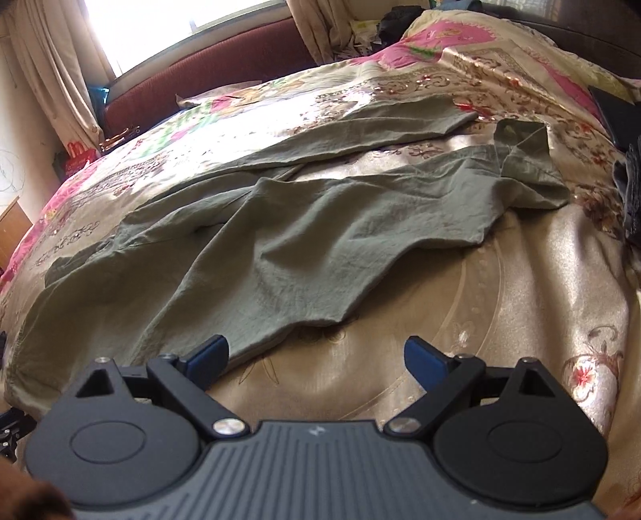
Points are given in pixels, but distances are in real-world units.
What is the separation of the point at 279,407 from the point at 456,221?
0.676 ft

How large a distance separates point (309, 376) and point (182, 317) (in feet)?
0.409

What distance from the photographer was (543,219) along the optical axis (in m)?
0.215

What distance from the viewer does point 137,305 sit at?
262 mm

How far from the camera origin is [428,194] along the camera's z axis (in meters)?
0.284

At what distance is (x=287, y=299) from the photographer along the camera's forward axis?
22.4cm

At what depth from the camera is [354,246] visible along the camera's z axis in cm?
24.0

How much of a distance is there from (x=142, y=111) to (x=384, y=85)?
75.06 inches

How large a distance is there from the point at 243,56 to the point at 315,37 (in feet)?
1.591

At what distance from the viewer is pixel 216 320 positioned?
0.229 meters

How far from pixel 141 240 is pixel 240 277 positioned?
0.489 feet

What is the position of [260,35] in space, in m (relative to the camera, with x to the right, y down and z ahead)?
(-0.362, -1.541, 1.475)

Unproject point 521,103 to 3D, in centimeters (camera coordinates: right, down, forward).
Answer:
(37.0, -30.2, 37.9)

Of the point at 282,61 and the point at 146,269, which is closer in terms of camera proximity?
the point at 146,269

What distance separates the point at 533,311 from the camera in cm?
16.1

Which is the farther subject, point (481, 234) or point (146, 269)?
point (146, 269)

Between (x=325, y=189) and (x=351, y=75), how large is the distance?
23.56 inches

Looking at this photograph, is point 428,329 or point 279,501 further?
point 428,329

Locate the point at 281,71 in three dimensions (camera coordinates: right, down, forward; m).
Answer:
(-0.230, -1.312, 1.639)

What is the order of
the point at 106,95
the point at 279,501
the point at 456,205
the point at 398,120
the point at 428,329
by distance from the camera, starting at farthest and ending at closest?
1. the point at 106,95
2. the point at 398,120
3. the point at 456,205
4. the point at 428,329
5. the point at 279,501

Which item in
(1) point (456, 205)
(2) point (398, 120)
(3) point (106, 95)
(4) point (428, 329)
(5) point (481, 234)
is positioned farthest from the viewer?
(3) point (106, 95)

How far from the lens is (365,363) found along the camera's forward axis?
178 millimetres

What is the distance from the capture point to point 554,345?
14.2cm
